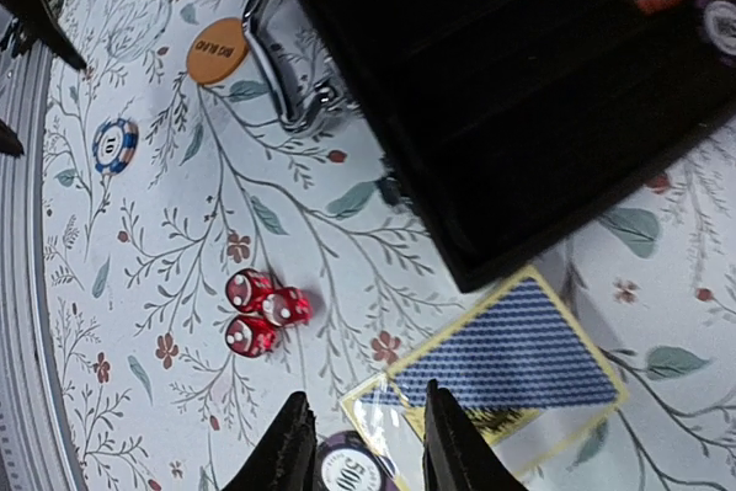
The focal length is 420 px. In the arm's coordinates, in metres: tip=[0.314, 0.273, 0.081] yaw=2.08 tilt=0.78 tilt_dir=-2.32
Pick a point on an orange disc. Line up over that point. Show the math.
Orange disc: at (218, 51)
Going straight down, the gripper lands at: (412, 376)
Error right in the picture ≈ -0.115 m
Error up in the picture ≈ 0.180 m
Picture right, in the arm's axes = (cos(yaw), sin(yaw)) = (cos(2.08), sin(2.08)) = (-0.487, 0.873)
Picture up, in the arm's axes = (-sin(yaw), cos(yaw)) = (-0.873, -0.487)
Move = error right × picture right + error up × picture up = -0.115 × (-0.487, 0.873) + 0.180 × (-0.873, -0.487) = (-0.101, -0.188) m
Goal = tip + move = (0.314, 0.273) + (-0.101, -0.188) = (0.213, 0.085) m
Length of the move = √((-0.101)² + (-0.188)²) = 0.213 m
Lined up before the move (within 0.02 m)? 0.213 ≥ 0.02, so no
